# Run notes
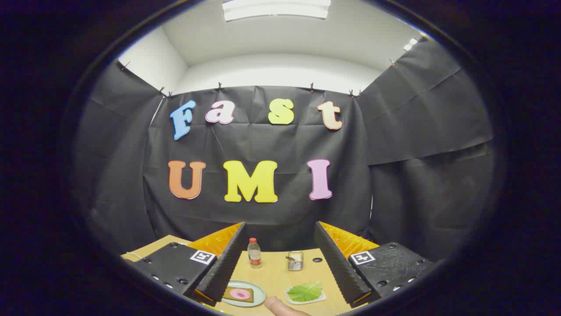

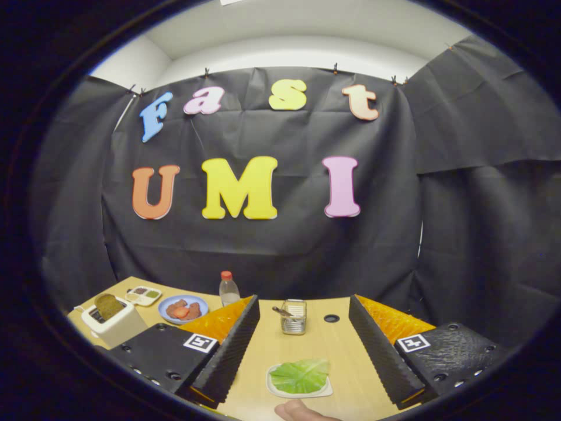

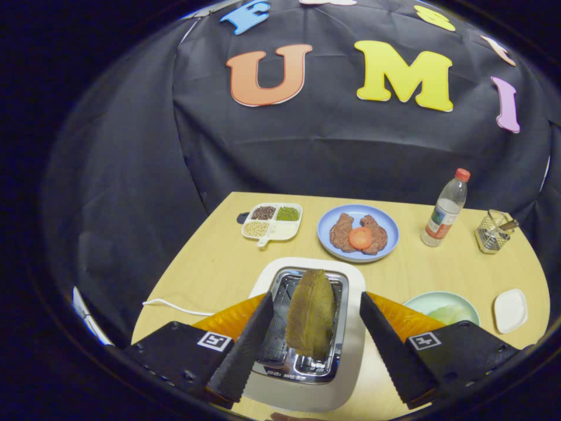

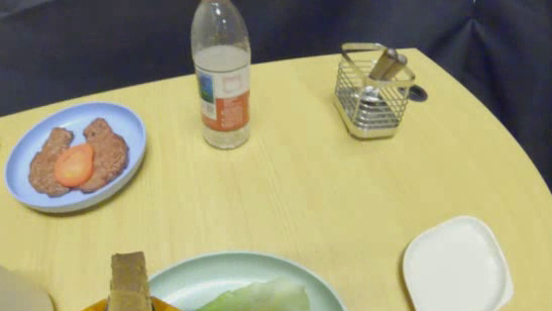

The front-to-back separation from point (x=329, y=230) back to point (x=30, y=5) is 79 mm.
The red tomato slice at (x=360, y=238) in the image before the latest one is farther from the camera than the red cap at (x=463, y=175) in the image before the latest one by 165 mm.
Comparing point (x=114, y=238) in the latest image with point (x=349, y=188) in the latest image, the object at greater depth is point (x=349, y=188) in the latest image.
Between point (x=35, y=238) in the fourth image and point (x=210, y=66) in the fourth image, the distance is 298 mm.
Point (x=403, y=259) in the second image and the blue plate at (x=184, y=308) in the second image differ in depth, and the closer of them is the blue plate at (x=184, y=308) in the second image.
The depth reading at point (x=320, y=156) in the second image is 815 mm.
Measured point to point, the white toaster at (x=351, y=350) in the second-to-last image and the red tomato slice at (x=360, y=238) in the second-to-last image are 328 mm apart.
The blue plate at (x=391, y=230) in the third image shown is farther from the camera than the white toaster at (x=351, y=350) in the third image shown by 308 mm.
